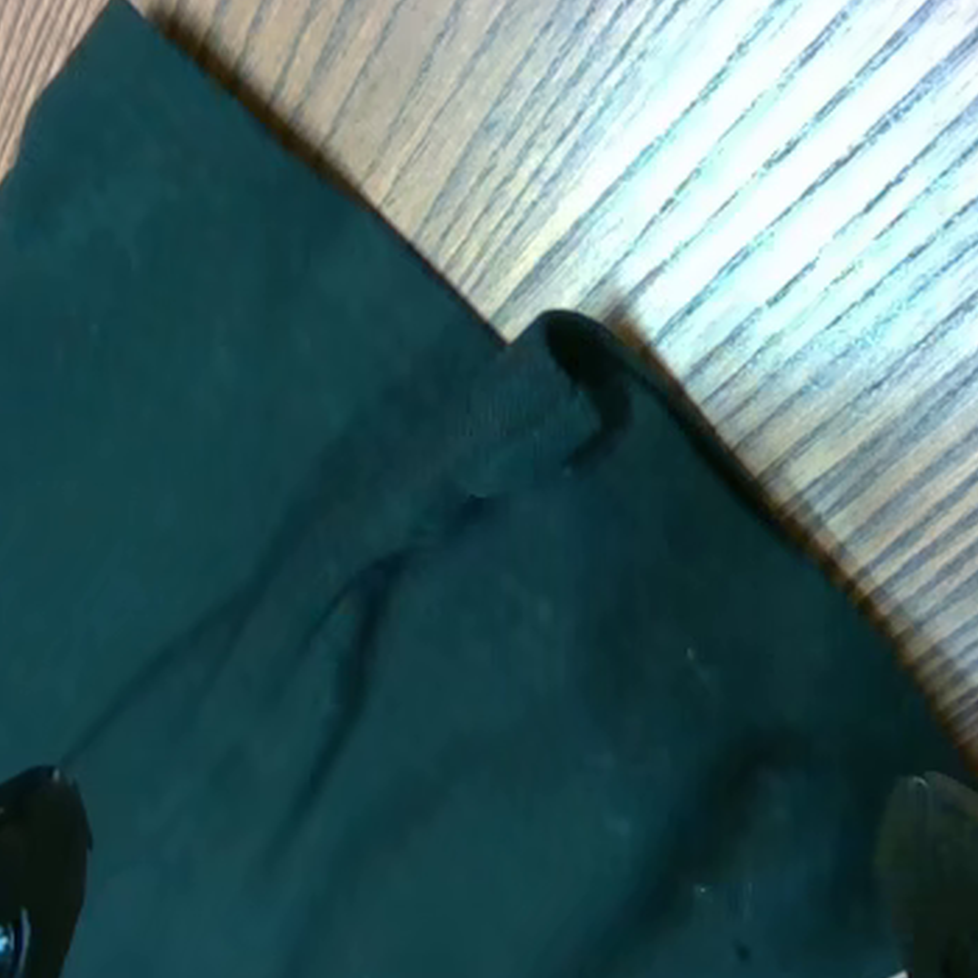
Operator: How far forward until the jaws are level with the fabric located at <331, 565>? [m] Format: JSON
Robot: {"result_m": 0.122}
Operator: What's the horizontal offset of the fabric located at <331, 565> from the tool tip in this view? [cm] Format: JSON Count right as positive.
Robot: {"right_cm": -3.7}
